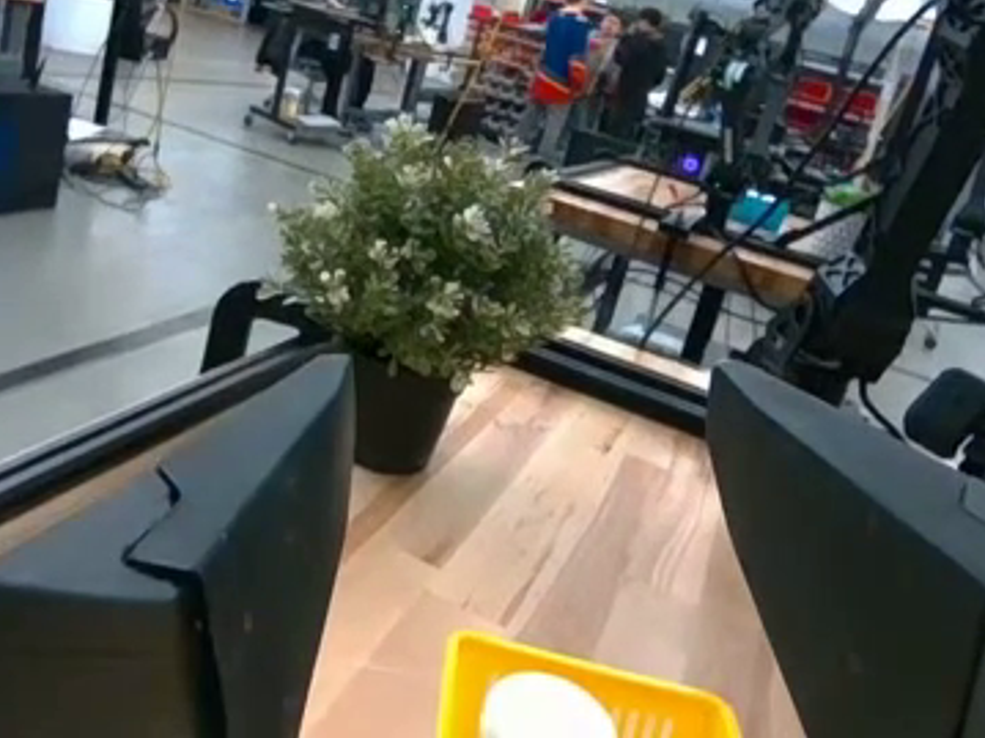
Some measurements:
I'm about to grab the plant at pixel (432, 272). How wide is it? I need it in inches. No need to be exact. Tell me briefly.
Maybe 7 inches.
